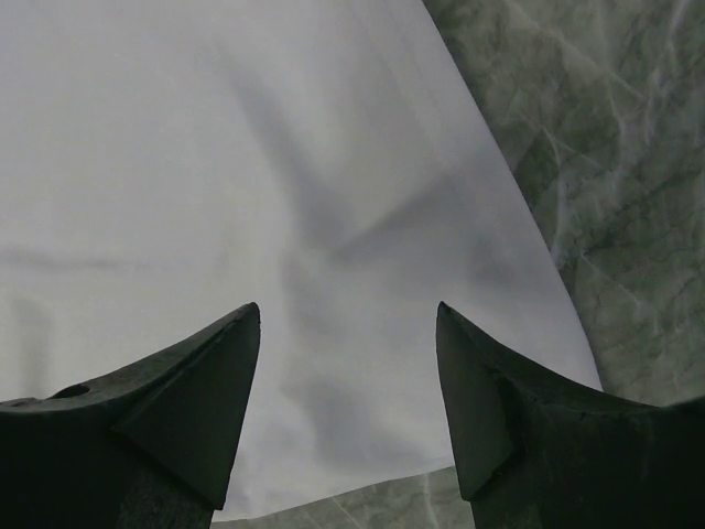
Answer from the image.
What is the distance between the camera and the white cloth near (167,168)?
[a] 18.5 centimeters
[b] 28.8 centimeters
a
